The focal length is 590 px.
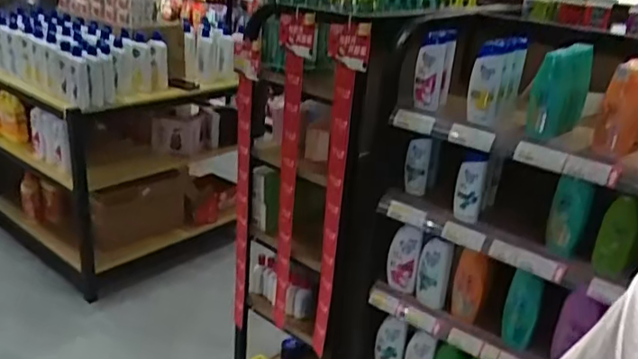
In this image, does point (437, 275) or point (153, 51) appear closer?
point (437, 275)

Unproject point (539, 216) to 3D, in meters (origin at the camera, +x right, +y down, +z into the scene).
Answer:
(0.458, 0.076, 1.221)

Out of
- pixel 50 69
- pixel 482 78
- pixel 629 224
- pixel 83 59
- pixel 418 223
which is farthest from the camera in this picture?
pixel 50 69

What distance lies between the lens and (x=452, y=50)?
133.1 cm

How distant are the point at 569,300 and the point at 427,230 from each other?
34.4 centimetres

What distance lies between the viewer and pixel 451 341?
139.8cm

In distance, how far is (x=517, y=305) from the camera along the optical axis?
1290mm

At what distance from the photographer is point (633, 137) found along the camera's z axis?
1114 millimetres

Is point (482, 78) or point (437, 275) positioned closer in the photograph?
point (482, 78)

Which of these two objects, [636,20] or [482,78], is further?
[636,20]

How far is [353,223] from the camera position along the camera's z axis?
4.872 feet

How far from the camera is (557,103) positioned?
1.144 metres

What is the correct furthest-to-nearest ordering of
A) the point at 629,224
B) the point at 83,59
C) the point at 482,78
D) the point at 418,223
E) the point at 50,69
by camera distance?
the point at 50,69 > the point at 83,59 > the point at 418,223 > the point at 482,78 > the point at 629,224

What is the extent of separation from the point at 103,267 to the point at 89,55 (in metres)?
1.024

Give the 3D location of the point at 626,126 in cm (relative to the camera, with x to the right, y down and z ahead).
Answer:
(57.6, -9.9, 109.9)

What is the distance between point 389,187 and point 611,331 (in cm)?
120.2

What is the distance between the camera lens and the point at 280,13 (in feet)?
4.973

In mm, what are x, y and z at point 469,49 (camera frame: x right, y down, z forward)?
(372, -321, 1446)

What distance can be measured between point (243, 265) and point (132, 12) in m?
1.510

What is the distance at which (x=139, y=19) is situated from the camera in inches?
104.43

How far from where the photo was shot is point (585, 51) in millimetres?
1153

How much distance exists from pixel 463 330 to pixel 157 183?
1.730 m

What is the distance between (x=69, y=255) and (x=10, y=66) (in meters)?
0.887
